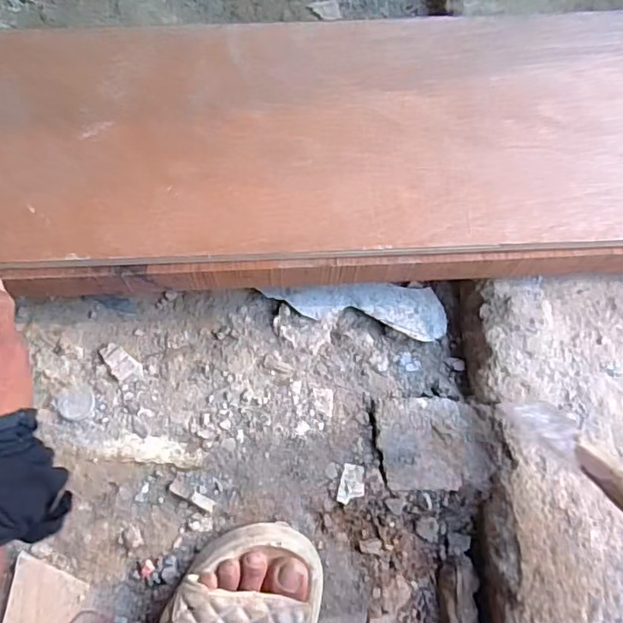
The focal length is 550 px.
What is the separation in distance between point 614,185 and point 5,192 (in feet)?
1.64

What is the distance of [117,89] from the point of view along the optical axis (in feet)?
1.56

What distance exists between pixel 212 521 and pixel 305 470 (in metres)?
0.09

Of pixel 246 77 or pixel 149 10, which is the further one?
pixel 149 10

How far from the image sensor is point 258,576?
0.46 metres

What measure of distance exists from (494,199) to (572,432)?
0.18m

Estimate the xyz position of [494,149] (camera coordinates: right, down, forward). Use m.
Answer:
(0.155, -0.139, 0.468)

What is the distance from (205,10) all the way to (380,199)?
31.9 cm

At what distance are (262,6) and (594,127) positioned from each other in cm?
35.9

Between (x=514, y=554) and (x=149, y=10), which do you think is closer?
(x=514, y=554)

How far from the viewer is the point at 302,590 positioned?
1.502 feet

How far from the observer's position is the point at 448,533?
1.646 ft

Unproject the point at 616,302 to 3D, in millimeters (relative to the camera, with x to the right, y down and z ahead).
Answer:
(272, -9, 506)

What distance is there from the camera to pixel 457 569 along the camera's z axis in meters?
0.49

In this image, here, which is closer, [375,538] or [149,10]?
[375,538]

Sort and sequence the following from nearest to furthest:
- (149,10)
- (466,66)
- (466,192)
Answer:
1. (466,192)
2. (466,66)
3. (149,10)

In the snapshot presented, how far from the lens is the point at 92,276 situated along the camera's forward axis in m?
0.43

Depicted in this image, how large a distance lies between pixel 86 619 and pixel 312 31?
1.813ft

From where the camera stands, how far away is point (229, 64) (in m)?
0.48

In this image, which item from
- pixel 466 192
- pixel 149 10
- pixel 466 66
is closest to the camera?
pixel 466 192

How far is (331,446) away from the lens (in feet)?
1.64

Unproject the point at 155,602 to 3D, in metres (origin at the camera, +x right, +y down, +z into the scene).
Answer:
(-0.131, 0.242, 0.474)

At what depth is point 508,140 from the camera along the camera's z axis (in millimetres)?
472
